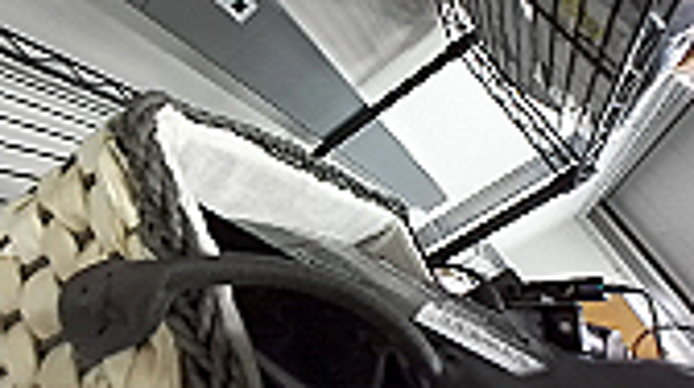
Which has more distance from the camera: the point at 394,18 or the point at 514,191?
point at 514,191
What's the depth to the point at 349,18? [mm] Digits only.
629
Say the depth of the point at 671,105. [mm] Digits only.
1881
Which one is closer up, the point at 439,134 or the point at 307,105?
point at 307,105
